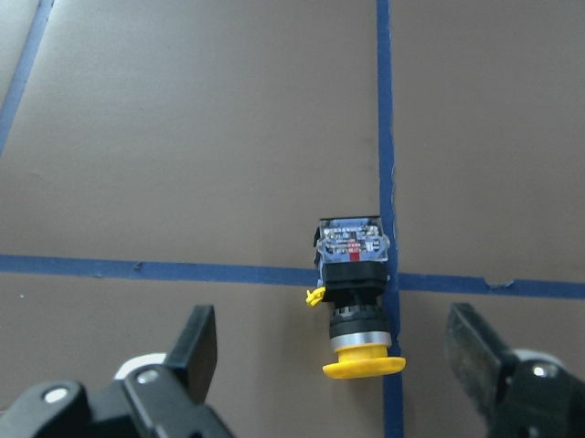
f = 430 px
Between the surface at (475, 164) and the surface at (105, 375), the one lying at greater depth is the surface at (475, 164).
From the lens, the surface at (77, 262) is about 233 mm away.
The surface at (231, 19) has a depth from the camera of 301 mm.
